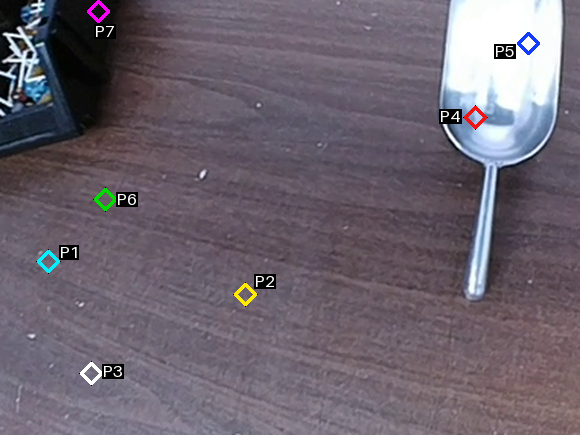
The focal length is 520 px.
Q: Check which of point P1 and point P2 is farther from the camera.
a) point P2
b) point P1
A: b)
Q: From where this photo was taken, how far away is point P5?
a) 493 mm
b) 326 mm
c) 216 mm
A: c)
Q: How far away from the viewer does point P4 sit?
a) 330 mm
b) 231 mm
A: b)
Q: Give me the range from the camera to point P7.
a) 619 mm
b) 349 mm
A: b)
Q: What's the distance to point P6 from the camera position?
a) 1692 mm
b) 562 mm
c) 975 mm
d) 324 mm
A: d)
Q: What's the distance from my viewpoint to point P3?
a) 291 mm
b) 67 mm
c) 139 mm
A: a)
